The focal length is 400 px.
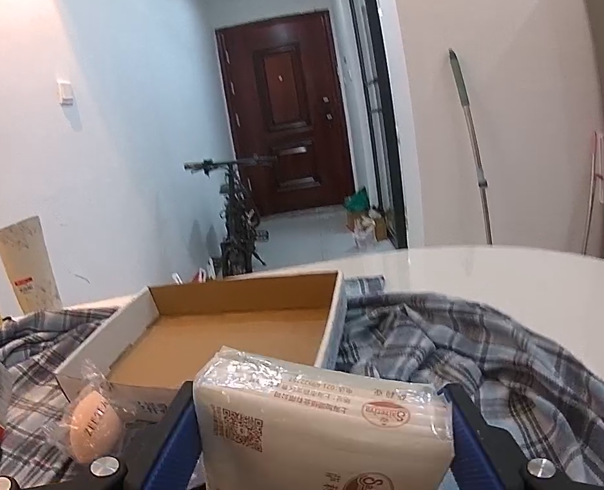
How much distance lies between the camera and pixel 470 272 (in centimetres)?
46.8

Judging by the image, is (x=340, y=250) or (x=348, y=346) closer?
(x=348, y=346)

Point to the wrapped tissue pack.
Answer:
(327, 441)

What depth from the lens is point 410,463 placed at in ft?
0.286

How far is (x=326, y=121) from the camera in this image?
4.064 metres

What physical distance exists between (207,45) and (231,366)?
396.8 centimetres

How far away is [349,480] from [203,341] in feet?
1.049

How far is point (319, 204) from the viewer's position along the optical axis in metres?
4.299

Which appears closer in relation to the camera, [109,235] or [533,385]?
[533,385]

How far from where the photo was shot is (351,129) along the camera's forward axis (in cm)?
390.3

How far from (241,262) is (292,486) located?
6.478 feet

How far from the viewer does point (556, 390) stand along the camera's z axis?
0.203 meters

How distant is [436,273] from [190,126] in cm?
264.0

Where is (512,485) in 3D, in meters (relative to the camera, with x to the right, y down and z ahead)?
(0.041, 0.046, 0.059)

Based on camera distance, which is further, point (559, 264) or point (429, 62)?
point (429, 62)

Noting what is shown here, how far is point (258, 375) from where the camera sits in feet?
0.348

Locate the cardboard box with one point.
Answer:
[224,338]

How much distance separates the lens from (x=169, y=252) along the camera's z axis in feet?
6.876

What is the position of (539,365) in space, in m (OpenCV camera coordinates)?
(0.161, 0.079, 0.224)
